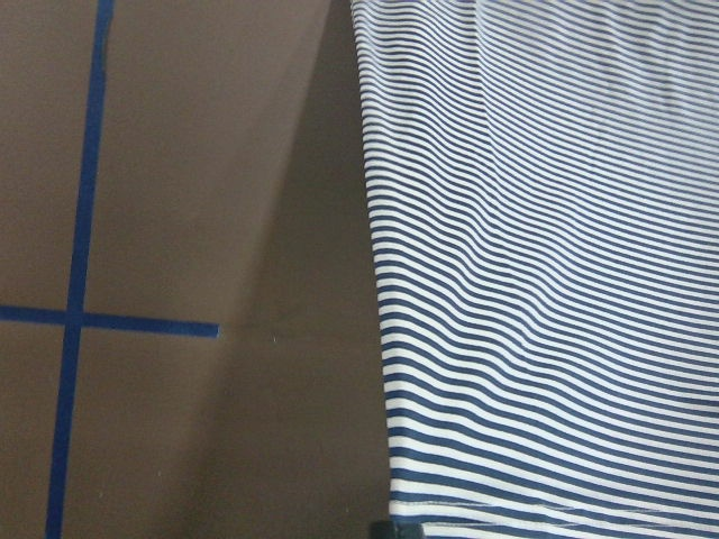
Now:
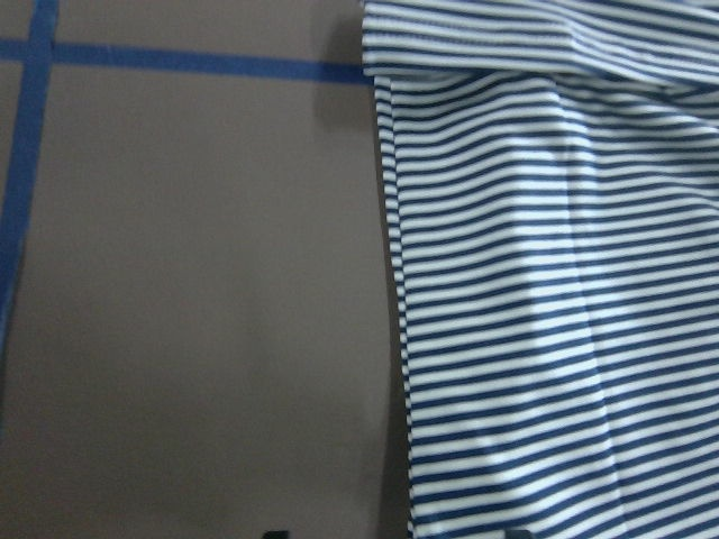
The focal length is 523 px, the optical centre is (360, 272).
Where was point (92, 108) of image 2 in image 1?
out of view
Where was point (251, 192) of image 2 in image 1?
out of view
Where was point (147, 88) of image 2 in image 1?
out of view
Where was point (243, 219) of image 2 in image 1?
out of view
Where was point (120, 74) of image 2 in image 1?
out of view
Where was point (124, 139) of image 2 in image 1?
out of view
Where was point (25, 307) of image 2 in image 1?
out of view
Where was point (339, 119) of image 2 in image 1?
out of view
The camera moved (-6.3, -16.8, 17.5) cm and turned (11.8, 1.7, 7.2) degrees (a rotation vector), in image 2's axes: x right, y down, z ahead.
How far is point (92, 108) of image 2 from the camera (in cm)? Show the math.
In image 1: out of view, so can't triangulate
Estimated depth ≈ 20.4 cm
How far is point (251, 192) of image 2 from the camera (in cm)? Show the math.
In image 1: out of view, so can't triangulate
Estimated depth ≈ 20.8 cm
